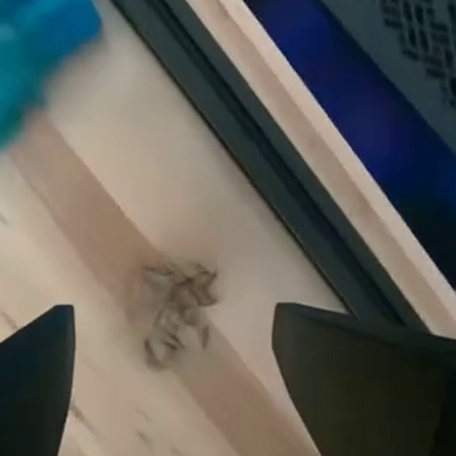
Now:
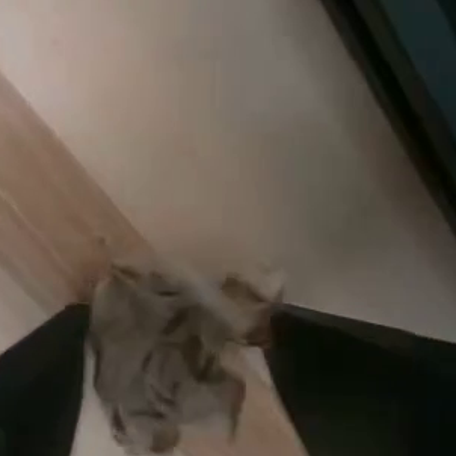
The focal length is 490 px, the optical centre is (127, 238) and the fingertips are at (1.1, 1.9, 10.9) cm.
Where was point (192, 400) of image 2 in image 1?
[186, 336]
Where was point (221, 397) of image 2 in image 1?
[199, 335]
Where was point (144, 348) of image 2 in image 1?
[158, 309]
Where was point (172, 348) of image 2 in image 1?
[173, 309]
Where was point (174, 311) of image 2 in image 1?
[175, 291]
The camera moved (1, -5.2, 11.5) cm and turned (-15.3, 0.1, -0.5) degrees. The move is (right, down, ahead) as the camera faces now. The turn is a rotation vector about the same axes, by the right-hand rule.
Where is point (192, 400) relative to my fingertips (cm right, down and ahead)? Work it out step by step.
Match in image 1: (186, 336)
Lens distortion: small
Without the rotation = (186, 336) rotated by (15.3, -0.1, 0.5) degrees = (184, 204)
Disparity in y = 204 − 400 = -196 px
Pixels from centre = 204 − 238 = -34 px
Depth = (focal length × move down − pixels from centre × move ahead) ÷ disparity = (490 × (-5.2) − (-34) × 11.5) ÷ (-196) = (-2548 − (-391)) ÷ (-196) = -2157 ÷ (-196) = 11.0 cm
Right of the camera = (x − centre x) × depth ÷ focal length = (192 − 127) × 11.0 ÷ 490 = 1.5 cm
Down from the camera = (y − centre y) × depth ÷ focal length = (400 − 238) × 11.0 ÷ 490 = 3.6 cm
From the fingertips = (right, down, depth) − fingertips = (1.5, 3.6, 11.0) − (1.1, 1.9, 10.9) = (0.4, 1.7, 0.1) cm
Would closing now pinch that exact spot? maybe
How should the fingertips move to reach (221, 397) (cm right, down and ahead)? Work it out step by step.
Match in image 1: (199, 335)
Lens distortion: small
Without the rotation = (199, 335) rotated by (15.3, -0.1, 0.5) degrees = (197, 203)
Disparity in y = 203 − 397 = -194 px
Pixels from centre = 203 − 238 = -35 px
Depth = (focal length × move down − pixels from centre × move ahead) ÷ disparity = (490 × (-5.2) − (-35) × 11.5) ÷ (-194) = (-2548 − (-402.5)) ÷ (-194) = -2145.5 ÷ (-194) = 11.1 cm
Right of the camera = (x − centre x) × depth ÷ focal length = (221 − 127) × 11.1 ÷ 490 = 2.1 cm
Down from the camera = (y − centre y) × depth ÷ focal length = (397 − 238) × 11.1 ÷ 490 = 3.6 cm
From the fingertips = (right, down, depth) − fingertips = (2.1, 3.6, 11.1) − (1.1, 1.9, 10.9) = (1.0, 1.7, 0.2) cm
Would closing now pinch that exact spot? maybe
